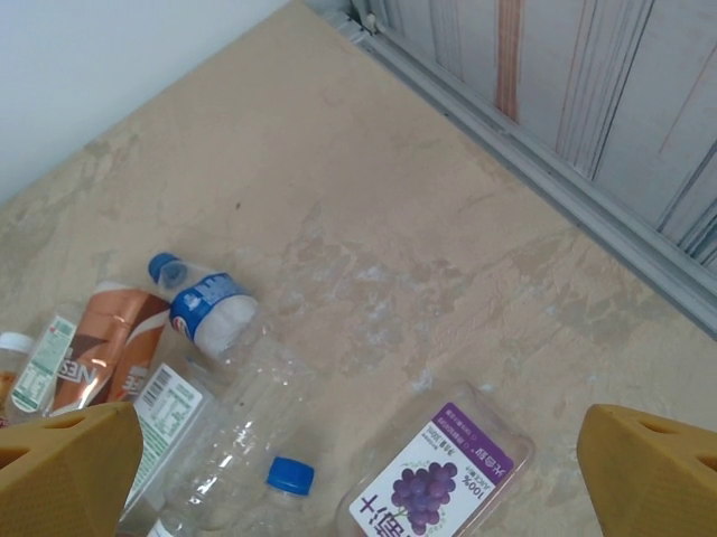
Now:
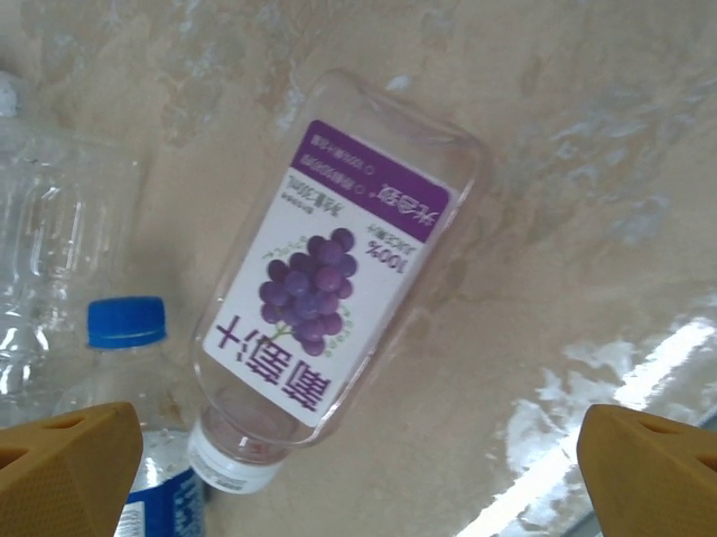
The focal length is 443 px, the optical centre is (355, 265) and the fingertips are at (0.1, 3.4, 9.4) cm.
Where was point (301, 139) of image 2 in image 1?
[441, 409]
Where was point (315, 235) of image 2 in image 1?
[435, 462]
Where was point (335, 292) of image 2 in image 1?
[439, 498]
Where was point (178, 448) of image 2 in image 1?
out of view
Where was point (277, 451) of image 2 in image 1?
out of view
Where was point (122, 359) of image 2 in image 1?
[278, 498]
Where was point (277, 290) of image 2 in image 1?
[404, 486]
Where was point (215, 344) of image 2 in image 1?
[358, 508]
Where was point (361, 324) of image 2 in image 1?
[450, 523]
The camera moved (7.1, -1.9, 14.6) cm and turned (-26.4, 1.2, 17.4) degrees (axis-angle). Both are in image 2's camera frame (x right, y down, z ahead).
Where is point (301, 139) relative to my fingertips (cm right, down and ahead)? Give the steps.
Same point in image 1: (441, 409)
Lens distortion: small
Corrected for the turn = (441, 409) rotated by (26.4, -1.2, -17.4) degrees = (436, 173)
Shift in x = 436 - 301 = 135 px
Pixels from centre = 436 - 355 = 81 px
Depth = (focal length * move right - pixels from centre * move ahead) / shift = (443 * 7.1 - 81 * 14.6) / 135 = (3145.3 - 1182.6) / 135 = 1962.7 / 135 = 14.5 cm
Right of the camera = (x - centre x) * depth / focal length = (301 - 355) * 14.5 / 443 = -1.8 cm
Down from the camera = (y - centre y) * depth / focal length = (139 - 265) * 14.5 / 443 = -4.1 cm
From the fingertips = (right, down, depth) - fingertips = (-1.8, -4.1, 14.5) - (0.1, 3.4, 9.4) = (-1.9, -7.5, 5.1) cm
Would the fingertips close on that exact spot? no
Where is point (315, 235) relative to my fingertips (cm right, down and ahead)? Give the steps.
Same point in image 1: (435, 462)
Lens distortion: small
Corrected for the turn = (435, 462) rotated by (26.4, -1.2, -17.4) degrees = (441, 220)
Shift in x = 441 - 315 = 126 px
Pixels from centre = 441 - 355 = 86 px
Depth = (focal length * move right - pixels from centre * move ahead) / shift = (443 * 7.1 - 86 * 14.6) / 126 = (3145.3 - 1255.6) / 126 = 1889.7 / 126 = 15.0 cm
Right of the camera = (x - centre x) * depth / focal length = (315 - 355) * 15.0 / 443 = -1.4 cm
Down from the camera = (y - centre y) * depth / focal length = (235 - 265) * 15.0 / 443 = -1.0 cm
From the fingertips = (right, down, depth) - fingertips = (-1.4, -1.0, 15.0) - (0.1, 3.4, 9.4) = (-1.5, -4.4, 5.6) cm
Would the fingertips close on that exact spot? no
